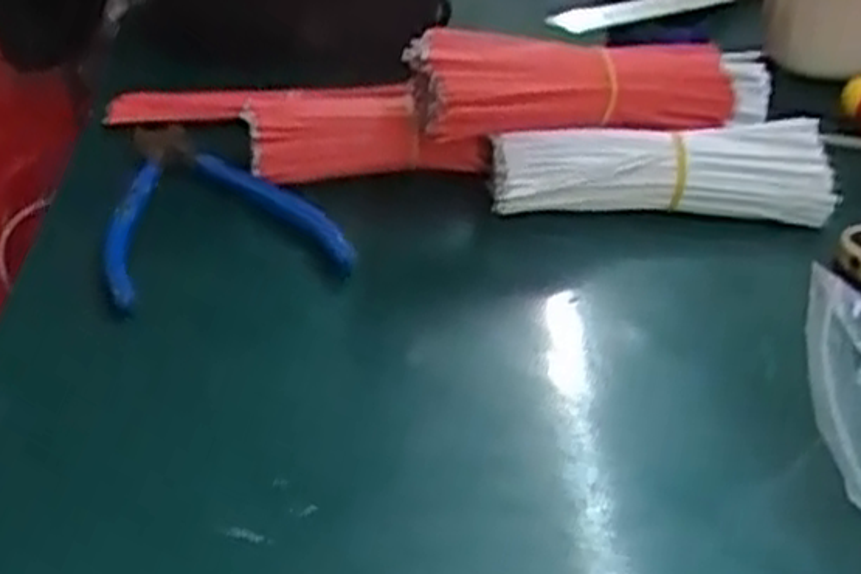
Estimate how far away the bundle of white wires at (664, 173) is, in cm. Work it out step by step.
Edge pixels: (491, 158), (834, 173)
Physical size ≈ 15.3 cm
Size in pixels = √((834 − 491)² + (173 − 158)²) = 343 px
Focal length ≈ 1140 px
Depth = focal length × physical size ÷ size in pixels = 1140 × 15.3 ÷ 343 = 50.9 cm
